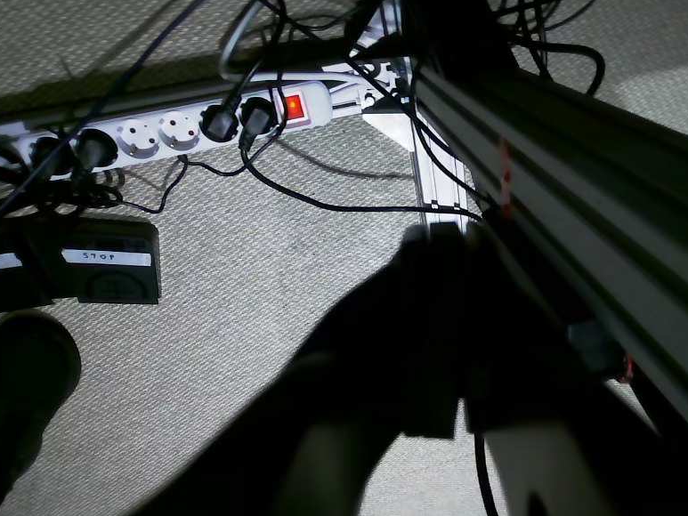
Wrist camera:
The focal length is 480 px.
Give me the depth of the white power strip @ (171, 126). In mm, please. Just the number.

485

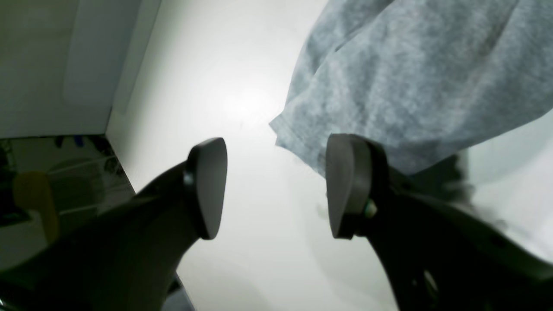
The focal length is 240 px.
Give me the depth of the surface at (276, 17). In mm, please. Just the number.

294

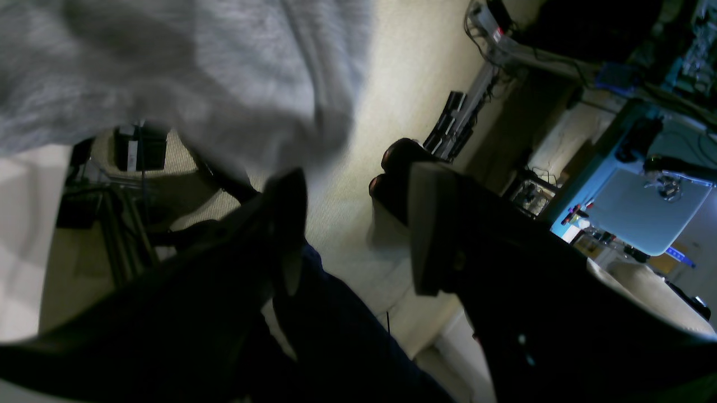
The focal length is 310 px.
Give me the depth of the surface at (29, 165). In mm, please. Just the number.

171

